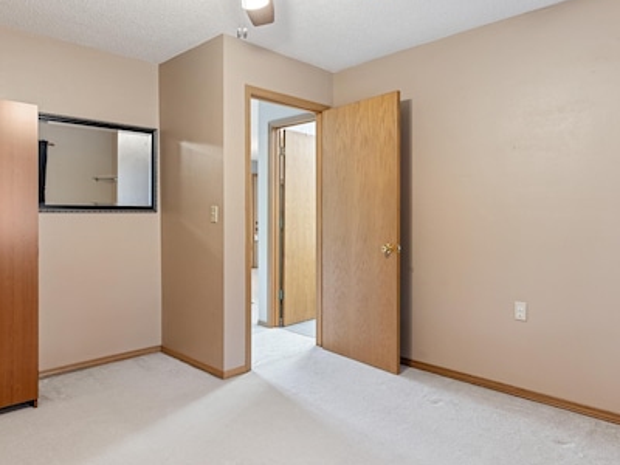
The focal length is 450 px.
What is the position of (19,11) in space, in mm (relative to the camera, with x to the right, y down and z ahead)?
(-1732, -1315, 2621)

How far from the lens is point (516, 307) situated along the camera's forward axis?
2.87 m

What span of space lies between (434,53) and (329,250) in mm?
1679

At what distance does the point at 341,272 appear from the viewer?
365 cm

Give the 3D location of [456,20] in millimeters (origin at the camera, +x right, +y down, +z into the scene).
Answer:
(919, -1335, 2854)

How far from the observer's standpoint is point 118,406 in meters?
2.62

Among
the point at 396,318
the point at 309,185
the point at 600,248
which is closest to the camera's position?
the point at 600,248

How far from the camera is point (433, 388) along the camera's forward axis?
117 inches

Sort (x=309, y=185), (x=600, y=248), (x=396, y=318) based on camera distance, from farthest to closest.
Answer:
(x=309, y=185), (x=396, y=318), (x=600, y=248)

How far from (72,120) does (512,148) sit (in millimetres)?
2968

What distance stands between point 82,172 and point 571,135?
10.5 feet

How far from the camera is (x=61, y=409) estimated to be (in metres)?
2.57

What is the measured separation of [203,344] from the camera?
3.24 m

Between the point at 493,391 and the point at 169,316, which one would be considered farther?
the point at 169,316

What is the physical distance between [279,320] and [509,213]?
2.44 metres

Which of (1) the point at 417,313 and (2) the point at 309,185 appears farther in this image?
(2) the point at 309,185

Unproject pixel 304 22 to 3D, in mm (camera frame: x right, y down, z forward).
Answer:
(-37, -1318, 2812)

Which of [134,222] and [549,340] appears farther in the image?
[134,222]

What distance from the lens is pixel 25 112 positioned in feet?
8.12

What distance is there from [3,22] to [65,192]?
44.3 inches

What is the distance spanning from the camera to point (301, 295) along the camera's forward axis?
4.67 meters

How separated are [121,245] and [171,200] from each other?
0.50 meters

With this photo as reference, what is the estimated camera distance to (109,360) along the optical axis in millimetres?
3375
